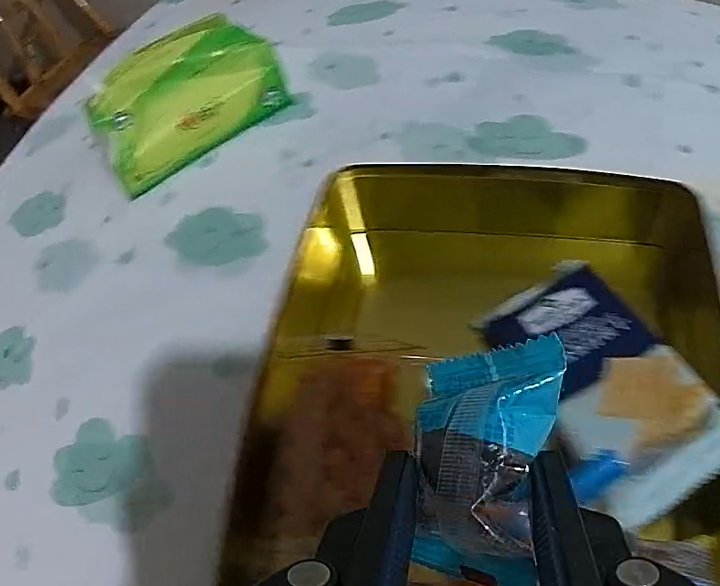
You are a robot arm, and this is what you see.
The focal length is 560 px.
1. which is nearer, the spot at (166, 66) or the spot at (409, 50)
The spot at (166, 66).
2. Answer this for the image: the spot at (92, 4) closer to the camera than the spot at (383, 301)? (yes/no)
No.
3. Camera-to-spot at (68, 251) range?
352 millimeters.
